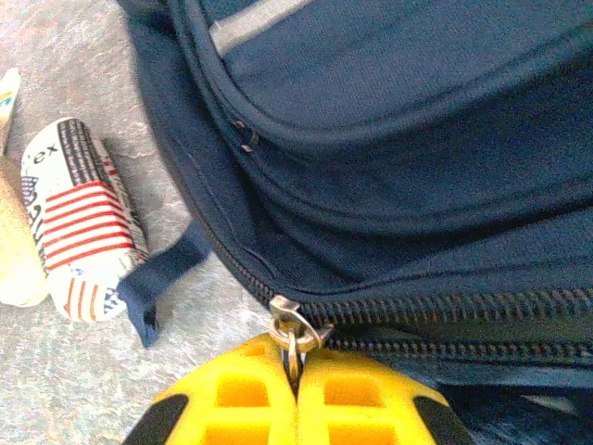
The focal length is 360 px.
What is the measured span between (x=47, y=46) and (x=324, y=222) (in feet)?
1.309

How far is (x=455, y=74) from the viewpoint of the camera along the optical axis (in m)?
0.101

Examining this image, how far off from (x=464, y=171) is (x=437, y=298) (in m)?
0.049

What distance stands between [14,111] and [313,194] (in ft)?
1.299

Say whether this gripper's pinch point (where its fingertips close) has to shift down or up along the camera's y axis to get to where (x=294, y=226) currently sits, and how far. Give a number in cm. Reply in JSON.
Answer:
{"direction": "up", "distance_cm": 3.2}

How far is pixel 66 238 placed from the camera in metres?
0.220

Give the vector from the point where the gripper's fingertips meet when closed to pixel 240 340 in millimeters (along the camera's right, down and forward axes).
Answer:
(-32, 28, 96)

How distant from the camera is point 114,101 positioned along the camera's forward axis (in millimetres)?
291

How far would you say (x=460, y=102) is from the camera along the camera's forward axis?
0.101 metres

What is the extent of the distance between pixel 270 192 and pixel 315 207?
2.0cm

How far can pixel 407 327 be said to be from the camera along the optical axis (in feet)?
0.266

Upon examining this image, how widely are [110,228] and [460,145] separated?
200mm

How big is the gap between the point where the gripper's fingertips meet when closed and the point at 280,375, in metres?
0.024

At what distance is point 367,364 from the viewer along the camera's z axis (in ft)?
0.246

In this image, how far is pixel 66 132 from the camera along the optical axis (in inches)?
10.15

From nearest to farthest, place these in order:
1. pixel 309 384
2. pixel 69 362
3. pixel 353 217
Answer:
1. pixel 309 384
2. pixel 353 217
3. pixel 69 362

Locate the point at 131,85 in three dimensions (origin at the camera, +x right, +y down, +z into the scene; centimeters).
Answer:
(-13.4, -10.6, 28.4)

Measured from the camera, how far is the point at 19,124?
0.358m

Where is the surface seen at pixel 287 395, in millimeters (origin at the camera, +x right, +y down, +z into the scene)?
(-2, 31, 64)

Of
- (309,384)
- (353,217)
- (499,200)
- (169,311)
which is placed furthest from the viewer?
(169,311)

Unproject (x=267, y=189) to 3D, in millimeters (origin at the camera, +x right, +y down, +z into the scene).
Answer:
(-13, -12, 141)

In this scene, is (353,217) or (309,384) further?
(353,217)

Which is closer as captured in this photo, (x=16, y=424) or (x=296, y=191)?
(x=296, y=191)

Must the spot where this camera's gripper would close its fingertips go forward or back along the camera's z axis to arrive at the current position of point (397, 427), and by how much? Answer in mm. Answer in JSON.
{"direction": "back", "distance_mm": 36}

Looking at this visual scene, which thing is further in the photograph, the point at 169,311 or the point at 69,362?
the point at 69,362

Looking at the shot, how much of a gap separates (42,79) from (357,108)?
38.3 centimetres

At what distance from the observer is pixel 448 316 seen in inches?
3.01
